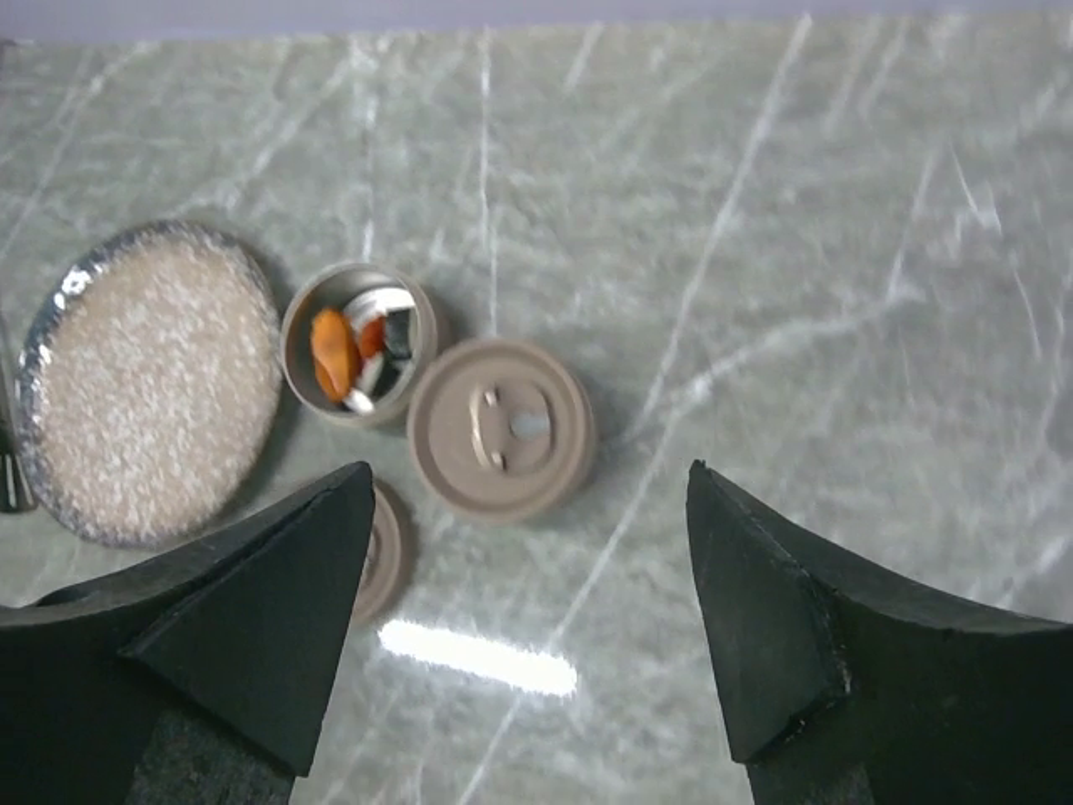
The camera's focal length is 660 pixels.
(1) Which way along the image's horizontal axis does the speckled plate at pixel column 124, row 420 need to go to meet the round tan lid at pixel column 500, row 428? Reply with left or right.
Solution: right
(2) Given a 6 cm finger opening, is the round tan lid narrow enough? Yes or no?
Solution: no
